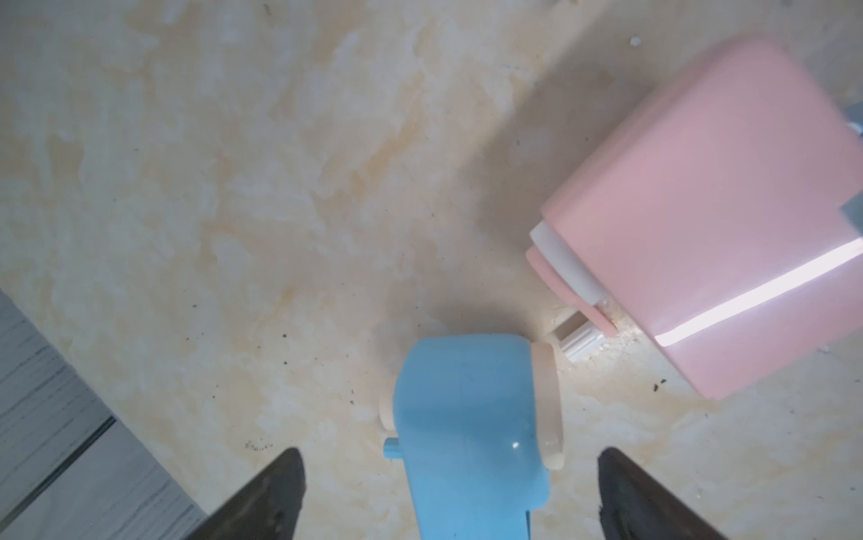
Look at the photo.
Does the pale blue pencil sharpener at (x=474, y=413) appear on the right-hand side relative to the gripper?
Yes
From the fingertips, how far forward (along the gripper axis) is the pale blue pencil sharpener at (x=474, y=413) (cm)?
1.6
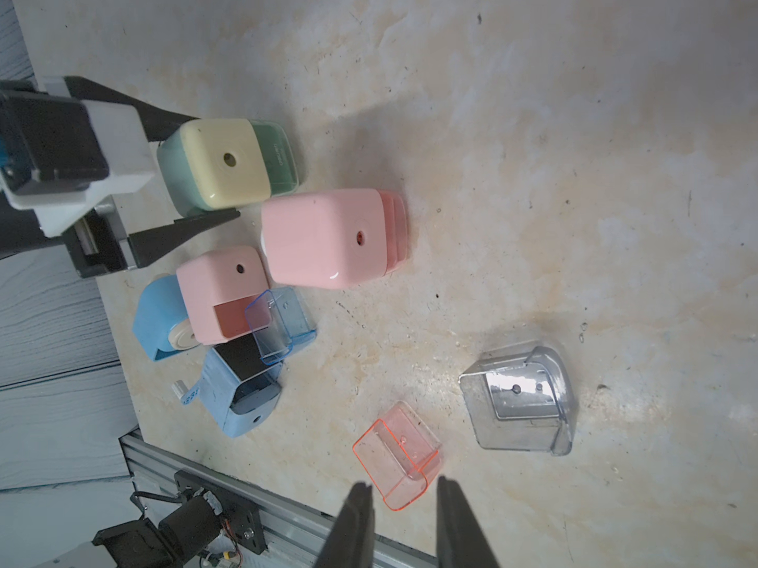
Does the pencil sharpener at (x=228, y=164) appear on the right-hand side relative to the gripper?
No
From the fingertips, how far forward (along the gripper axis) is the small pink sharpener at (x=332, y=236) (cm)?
12.4
